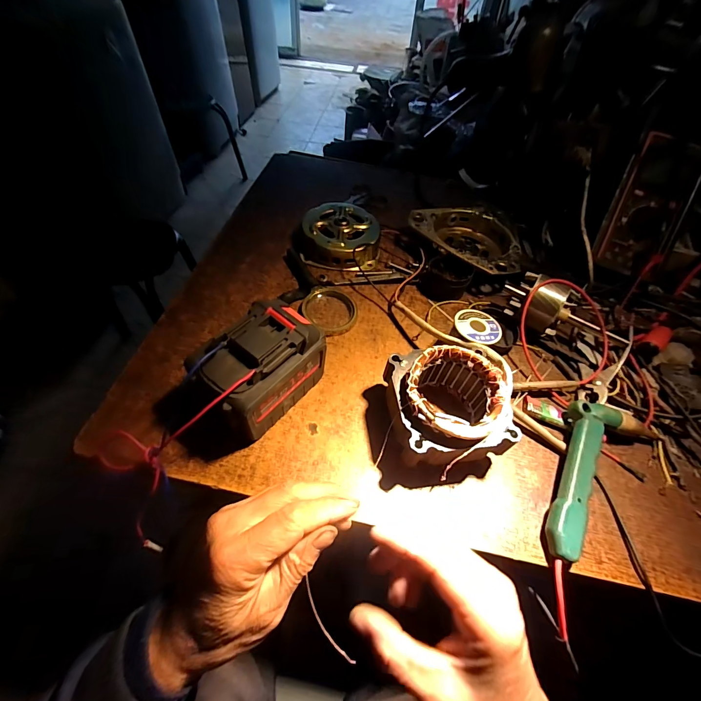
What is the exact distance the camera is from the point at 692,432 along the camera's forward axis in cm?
36.7

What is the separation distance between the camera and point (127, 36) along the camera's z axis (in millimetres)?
1407

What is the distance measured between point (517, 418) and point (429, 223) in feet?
0.983

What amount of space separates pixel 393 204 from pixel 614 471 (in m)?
0.481

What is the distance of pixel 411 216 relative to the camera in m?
0.518

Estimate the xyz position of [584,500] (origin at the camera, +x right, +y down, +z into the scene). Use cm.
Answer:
(20.7, 13.3, 31.4)

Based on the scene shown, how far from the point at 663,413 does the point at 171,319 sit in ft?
1.838

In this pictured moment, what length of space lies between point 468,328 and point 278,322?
201mm

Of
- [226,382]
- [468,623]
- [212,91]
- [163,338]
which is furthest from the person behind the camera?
[212,91]

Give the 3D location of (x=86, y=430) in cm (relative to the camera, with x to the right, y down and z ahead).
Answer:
(-24.7, 7.5, 33.1)

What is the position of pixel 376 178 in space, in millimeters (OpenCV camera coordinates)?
(47, -313, 643)

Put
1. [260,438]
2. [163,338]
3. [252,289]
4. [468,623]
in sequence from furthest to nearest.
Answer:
[252,289], [163,338], [260,438], [468,623]

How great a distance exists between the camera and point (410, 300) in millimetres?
472

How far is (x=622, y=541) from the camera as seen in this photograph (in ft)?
1.045

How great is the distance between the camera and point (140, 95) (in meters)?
1.538

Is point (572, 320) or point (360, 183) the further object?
point (360, 183)

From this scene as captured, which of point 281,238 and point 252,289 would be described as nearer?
point 252,289

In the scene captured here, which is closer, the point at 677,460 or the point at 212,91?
the point at 677,460

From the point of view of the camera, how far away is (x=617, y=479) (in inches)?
13.89

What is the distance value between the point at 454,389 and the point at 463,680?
0.768ft

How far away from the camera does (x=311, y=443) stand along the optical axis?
34.6 centimetres

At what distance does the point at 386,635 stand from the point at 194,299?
38.7cm

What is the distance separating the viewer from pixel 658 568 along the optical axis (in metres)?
0.308
